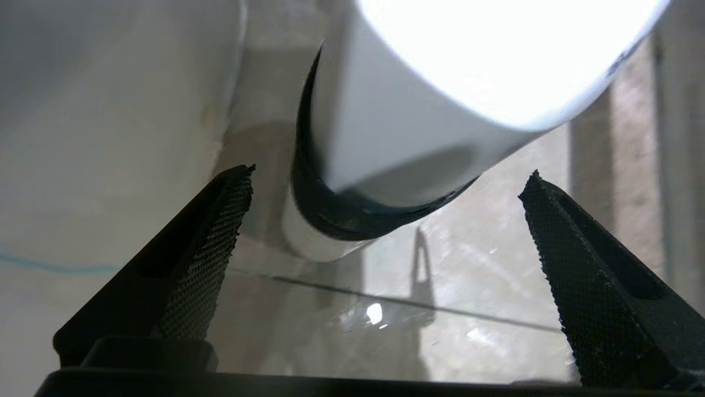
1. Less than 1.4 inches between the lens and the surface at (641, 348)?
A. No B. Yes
A.
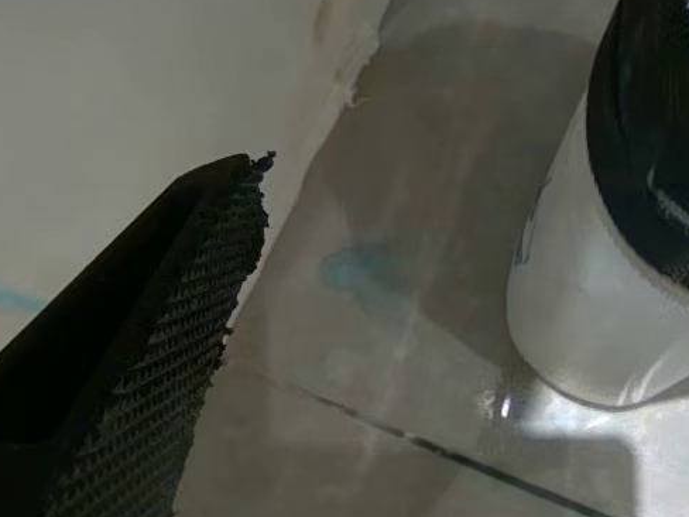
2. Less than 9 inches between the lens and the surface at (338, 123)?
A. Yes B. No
B.
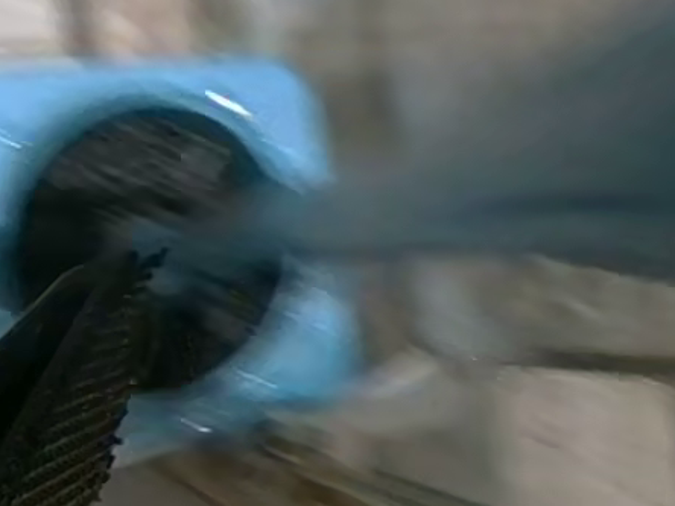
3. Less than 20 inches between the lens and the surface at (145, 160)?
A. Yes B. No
A.
